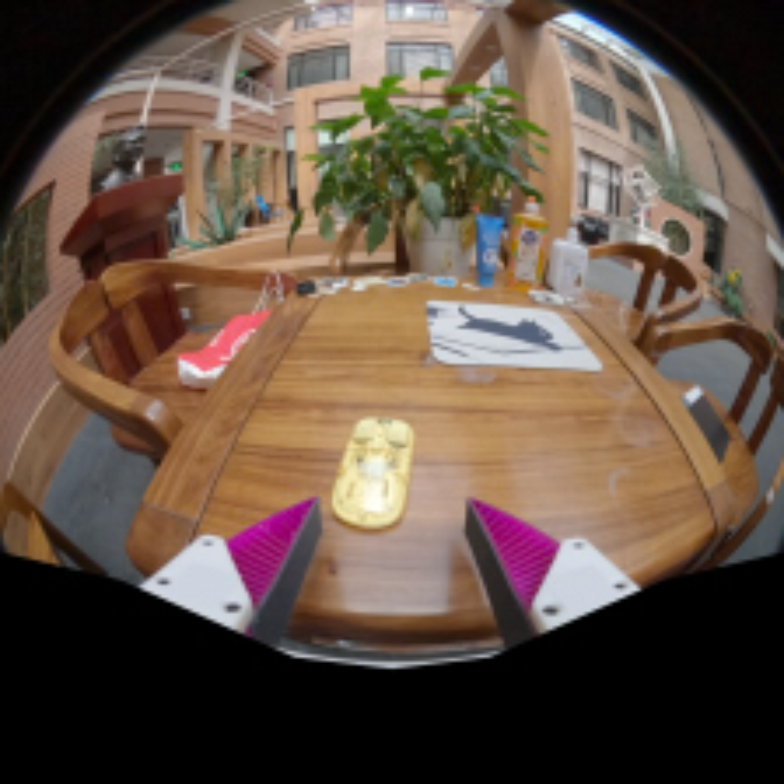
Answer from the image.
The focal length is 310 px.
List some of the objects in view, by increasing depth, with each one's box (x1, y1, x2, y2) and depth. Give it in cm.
- white mouse pad: [427, 301, 602, 371], 44.6 cm
- blue tube: [476, 214, 504, 287], 55.3 cm
- white bottle: [546, 224, 588, 298], 55.9 cm
- red and white bag: [178, 312, 270, 388], 57.0 cm
- yellow bottle: [508, 196, 546, 290], 57.8 cm
- green potted plant: [304, 77, 546, 276], 80.3 cm

